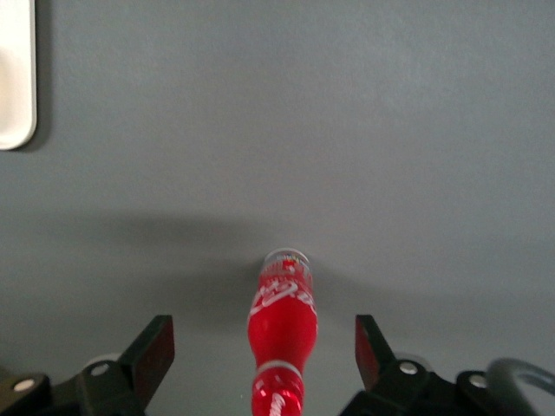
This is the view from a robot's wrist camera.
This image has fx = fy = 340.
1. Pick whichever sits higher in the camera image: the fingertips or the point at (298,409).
the fingertips
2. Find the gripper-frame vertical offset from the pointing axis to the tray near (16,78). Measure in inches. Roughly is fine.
up 6
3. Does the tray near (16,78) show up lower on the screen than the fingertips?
no
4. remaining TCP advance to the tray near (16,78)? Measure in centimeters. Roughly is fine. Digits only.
17
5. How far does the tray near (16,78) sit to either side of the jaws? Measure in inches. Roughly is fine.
left 9
